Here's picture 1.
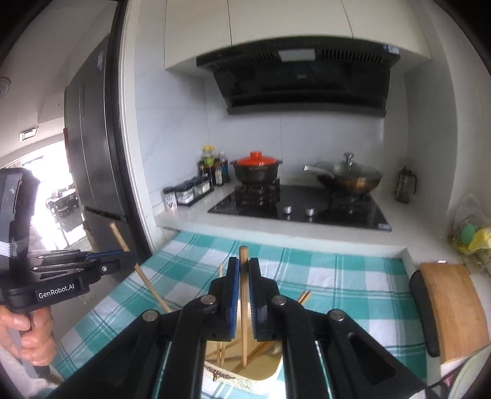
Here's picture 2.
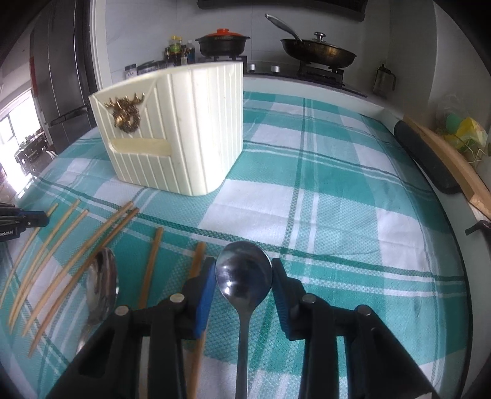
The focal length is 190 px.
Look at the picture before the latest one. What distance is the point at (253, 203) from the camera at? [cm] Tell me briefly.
Approximately 86.0 cm.
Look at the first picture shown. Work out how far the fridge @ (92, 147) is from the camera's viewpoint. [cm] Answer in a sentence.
It's about 78.7 cm away.
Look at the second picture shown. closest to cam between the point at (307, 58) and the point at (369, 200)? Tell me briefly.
Looks like the point at (369, 200).
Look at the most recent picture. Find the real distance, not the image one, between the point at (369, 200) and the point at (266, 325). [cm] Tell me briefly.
Somewhere around 18.3 cm.
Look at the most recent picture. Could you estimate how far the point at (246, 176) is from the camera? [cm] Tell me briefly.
21.7 cm or so.
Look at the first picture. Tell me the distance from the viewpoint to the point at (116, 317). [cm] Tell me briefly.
37.2 cm, roughly.
